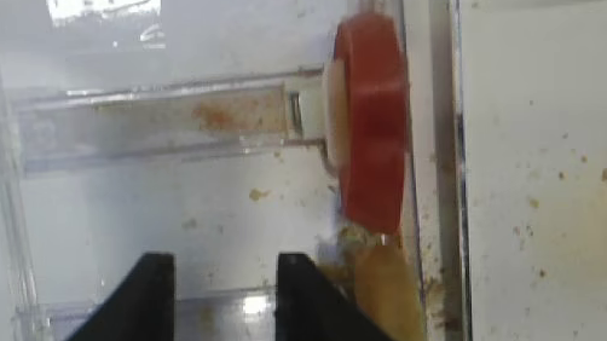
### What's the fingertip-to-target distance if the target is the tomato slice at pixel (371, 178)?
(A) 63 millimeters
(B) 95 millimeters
B

